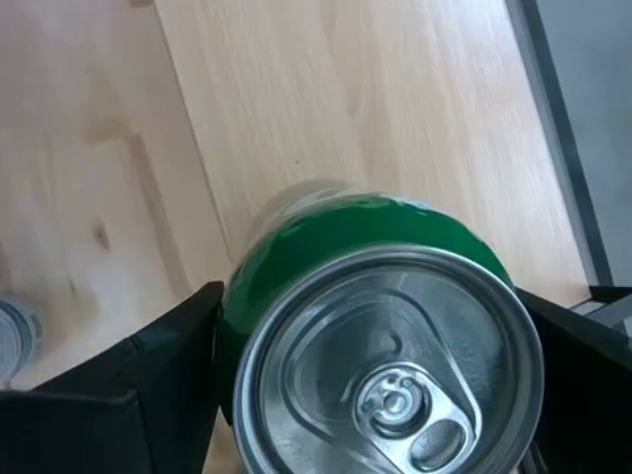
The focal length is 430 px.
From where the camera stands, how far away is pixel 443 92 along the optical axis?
23.4 centimetres

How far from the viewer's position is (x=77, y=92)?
1.049 ft

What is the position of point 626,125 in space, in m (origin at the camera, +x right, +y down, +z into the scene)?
(1.180, -0.422, 1.555)

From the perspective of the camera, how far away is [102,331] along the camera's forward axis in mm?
314

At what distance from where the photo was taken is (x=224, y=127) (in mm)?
202

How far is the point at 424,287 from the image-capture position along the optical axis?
7.1cm

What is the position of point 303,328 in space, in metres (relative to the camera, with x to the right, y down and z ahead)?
(-0.002, 0.015, 0.069)

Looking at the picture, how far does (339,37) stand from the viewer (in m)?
0.220

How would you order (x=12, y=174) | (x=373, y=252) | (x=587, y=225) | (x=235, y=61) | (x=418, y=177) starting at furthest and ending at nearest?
(x=587, y=225)
(x=12, y=174)
(x=418, y=177)
(x=235, y=61)
(x=373, y=252)

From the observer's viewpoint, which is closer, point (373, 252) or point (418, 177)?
point (373, 252)

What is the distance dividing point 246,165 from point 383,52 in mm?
97

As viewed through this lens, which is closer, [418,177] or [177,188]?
[418,177]

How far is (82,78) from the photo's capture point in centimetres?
32.1

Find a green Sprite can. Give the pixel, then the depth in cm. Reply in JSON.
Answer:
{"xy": [385, 369], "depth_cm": 6.8}

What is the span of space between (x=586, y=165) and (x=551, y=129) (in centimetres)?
19.2

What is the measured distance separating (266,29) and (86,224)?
7.87 inches

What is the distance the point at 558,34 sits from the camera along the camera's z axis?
150.8cm

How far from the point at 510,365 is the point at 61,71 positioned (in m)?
0.359
